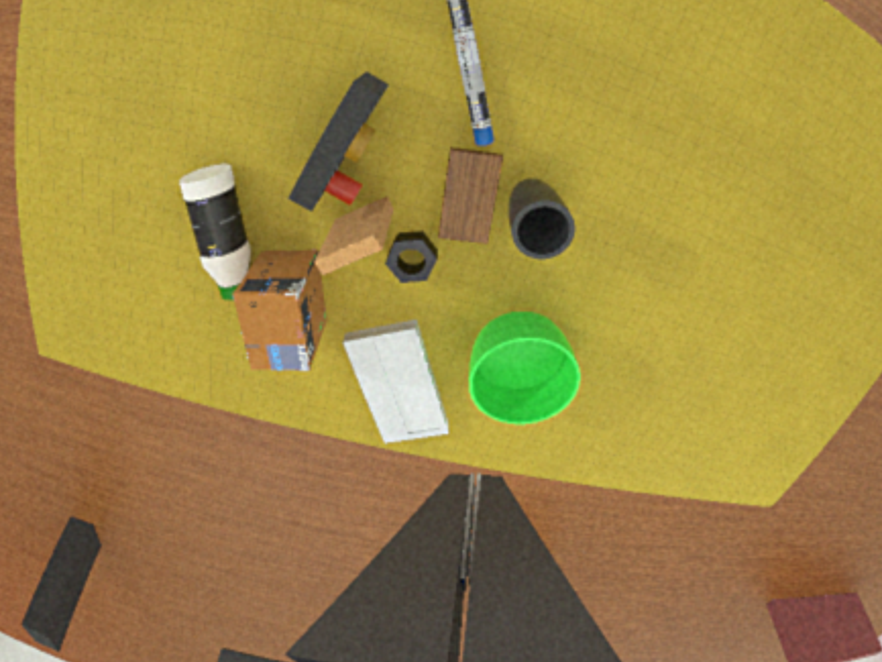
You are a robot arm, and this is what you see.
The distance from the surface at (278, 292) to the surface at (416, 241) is 12.0 cm.
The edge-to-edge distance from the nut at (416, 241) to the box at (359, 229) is 2.1 cm.
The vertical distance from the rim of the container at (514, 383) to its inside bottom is 4.5 cm.
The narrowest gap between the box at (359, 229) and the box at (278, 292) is 2.9 cm.
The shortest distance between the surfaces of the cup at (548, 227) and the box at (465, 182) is 1.1 cm.
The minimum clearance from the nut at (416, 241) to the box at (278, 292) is 6.2 cm.
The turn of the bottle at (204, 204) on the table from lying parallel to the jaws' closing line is 89 deg.
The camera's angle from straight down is 34 deg.
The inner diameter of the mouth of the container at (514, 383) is 9.5 cm.
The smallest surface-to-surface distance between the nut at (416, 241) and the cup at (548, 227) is 7.0 cm.
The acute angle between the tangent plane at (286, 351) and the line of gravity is 90 deg.
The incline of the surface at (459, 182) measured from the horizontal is 1 deg.
